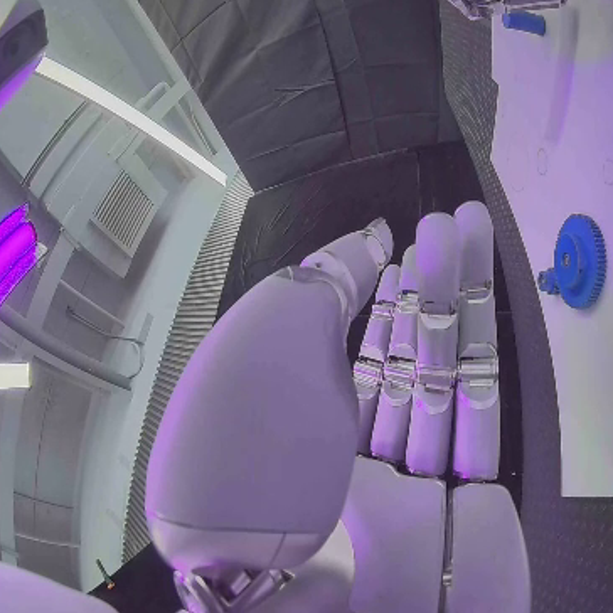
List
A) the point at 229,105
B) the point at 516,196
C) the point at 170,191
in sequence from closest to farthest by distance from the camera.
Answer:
the point at 516,196 < the point at 229,105 < the point at 170,191

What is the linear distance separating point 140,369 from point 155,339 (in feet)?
0.665

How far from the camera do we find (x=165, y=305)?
1.441 meters

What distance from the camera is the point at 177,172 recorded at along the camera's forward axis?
2.147 metres

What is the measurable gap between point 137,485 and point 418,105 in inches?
84.39

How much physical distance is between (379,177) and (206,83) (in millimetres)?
1072

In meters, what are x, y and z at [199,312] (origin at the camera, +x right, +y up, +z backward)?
(-0.624, -0.022, -1.260)

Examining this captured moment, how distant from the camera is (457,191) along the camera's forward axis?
2.500 ft

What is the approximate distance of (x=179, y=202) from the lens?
2.059 m

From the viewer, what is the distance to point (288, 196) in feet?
4.325

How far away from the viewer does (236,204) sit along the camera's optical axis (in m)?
1.615

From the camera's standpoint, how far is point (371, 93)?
894mm

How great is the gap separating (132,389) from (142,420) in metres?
0.254

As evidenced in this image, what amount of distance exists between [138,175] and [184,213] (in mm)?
513

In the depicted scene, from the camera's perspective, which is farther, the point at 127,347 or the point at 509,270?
the point at 127,347

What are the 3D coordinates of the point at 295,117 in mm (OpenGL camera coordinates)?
(-72, 829, -1100)

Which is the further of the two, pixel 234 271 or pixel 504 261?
pixel 234 271

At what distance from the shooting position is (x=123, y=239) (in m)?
1.534

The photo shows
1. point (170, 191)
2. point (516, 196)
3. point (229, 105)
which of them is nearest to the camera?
point (516, 196)

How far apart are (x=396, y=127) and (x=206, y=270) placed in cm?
129.8

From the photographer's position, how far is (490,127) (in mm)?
237

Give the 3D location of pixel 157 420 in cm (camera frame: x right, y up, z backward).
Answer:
(-84.5, -49.4, -107.1)

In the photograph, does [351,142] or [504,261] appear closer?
[504,261]
